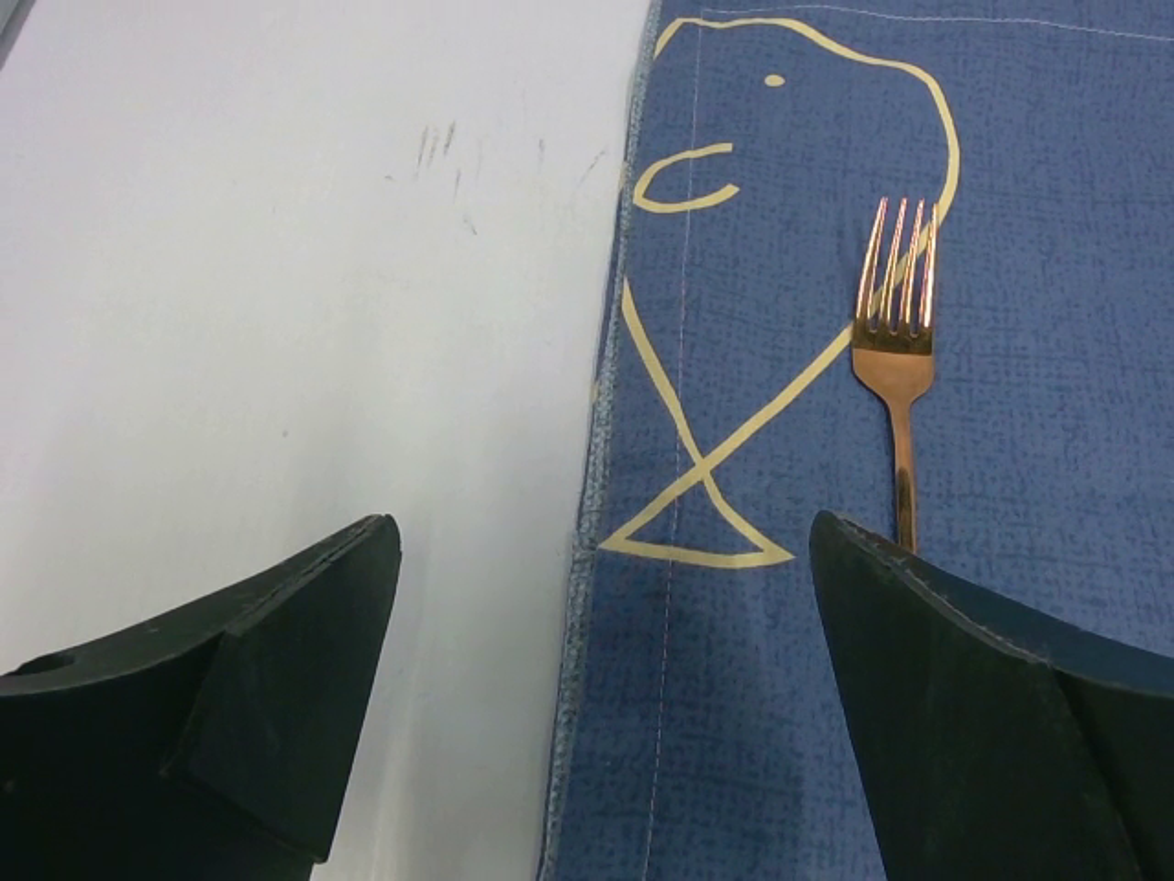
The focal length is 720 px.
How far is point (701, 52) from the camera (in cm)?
25.7
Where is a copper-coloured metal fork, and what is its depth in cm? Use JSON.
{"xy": [890, 340], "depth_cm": 21.1}
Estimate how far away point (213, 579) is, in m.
0.18
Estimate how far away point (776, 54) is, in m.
0.26
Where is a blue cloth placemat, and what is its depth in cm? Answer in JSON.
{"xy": [703, 762], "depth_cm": 16.7}
